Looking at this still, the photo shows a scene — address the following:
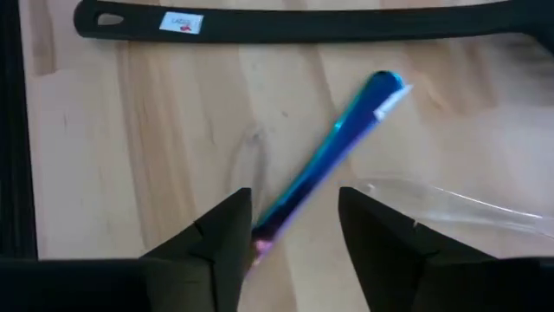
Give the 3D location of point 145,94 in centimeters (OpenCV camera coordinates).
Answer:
(-8.0, -3.7, 17.3)

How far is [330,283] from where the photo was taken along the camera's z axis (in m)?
0.147

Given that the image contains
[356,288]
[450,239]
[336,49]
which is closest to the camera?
[450,239]

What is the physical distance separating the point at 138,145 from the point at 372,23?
155mm

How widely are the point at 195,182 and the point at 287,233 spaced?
0.196ft

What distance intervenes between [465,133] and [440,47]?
52 mm

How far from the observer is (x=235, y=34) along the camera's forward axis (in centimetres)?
16.9

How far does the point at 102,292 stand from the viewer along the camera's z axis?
0.036m

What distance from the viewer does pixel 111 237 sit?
16.1 cm

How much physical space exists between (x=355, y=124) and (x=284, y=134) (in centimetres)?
4.0

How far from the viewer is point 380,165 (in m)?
0.154

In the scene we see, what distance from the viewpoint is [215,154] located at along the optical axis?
16.3 cm

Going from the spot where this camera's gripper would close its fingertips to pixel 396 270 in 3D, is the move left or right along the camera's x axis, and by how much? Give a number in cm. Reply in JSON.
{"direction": "right", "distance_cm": 1.9}

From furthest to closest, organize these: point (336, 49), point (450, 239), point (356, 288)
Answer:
point (336, 49), point (356, 288), point (450, 239)

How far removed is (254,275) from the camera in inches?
5.93

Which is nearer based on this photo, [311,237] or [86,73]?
[311,237]

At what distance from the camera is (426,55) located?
161mm

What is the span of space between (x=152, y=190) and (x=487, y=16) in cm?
20.8

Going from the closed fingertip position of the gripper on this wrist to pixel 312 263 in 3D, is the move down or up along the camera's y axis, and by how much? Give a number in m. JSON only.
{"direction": "down", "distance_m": 0.039}

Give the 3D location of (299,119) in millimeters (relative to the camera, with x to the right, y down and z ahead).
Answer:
(13, -20, 162)

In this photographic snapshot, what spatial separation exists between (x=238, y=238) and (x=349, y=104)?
109 millimetres

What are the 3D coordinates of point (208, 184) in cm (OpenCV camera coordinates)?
(-3.9, 1.7, 16.0)

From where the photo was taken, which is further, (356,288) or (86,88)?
(86,88)

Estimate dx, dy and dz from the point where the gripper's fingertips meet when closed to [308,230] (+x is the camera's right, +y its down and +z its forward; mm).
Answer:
(7, 22, 43)

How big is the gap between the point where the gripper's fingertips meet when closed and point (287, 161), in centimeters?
5.2

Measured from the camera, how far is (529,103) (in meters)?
0.152

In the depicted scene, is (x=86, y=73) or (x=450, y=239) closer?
(x=450, y=239)
